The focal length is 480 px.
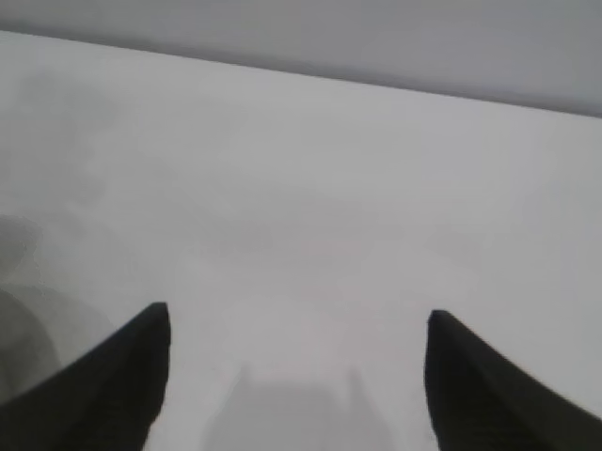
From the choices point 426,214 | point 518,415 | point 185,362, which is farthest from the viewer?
point 426,214

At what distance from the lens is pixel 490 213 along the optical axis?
1.283ft

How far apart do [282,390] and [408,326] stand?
10.0cm

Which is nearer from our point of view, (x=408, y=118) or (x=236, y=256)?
(x=236, y=256)

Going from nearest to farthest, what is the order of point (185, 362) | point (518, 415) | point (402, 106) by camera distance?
1. point (518, 415)
2. point (185, 362)
3. point (402, 106)

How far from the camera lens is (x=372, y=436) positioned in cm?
31.8

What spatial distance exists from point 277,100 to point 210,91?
62 millimetres

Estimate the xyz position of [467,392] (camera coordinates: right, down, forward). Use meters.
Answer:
(0.033, 0.035, 0.097)

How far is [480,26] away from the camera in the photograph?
409 millimetres

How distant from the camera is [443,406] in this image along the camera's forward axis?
110 millimetres

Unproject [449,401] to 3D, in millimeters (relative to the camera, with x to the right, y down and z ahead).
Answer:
(32, 41, 107)

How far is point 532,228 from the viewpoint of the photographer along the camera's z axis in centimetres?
38.6

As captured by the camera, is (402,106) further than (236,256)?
Yes

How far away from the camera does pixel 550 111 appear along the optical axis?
43.6 centimetres

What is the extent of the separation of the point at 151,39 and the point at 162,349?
435mm

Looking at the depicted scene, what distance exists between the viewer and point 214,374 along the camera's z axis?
333mm

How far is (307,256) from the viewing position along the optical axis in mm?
372

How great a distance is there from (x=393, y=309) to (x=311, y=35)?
0.847ft

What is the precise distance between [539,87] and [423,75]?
10.5 cm

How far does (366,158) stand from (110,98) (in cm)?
23.4

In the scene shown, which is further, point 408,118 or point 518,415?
point 408,118

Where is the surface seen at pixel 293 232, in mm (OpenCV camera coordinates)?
(-8, 14, 380)

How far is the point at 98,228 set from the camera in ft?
1.243
